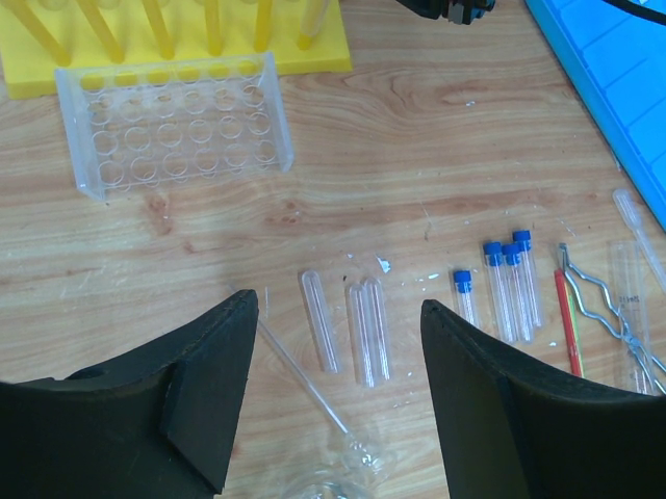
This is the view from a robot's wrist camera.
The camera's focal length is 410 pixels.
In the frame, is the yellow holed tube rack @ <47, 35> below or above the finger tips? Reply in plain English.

The yellow holed tube rack @ <47, 35> appears above the finger tips in the frame.

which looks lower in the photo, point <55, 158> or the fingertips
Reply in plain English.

The fingertips are lower in the photo.

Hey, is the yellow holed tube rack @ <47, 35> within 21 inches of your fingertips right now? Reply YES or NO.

YES

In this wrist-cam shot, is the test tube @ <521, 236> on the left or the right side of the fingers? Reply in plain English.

Relative to the gripper, the test tube @ <521, 236> is on the right.

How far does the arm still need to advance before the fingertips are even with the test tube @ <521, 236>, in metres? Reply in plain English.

The test tube @ <521, 236> lies ahead of the gripper tips, along the gripper axis, by 0.150 metres.

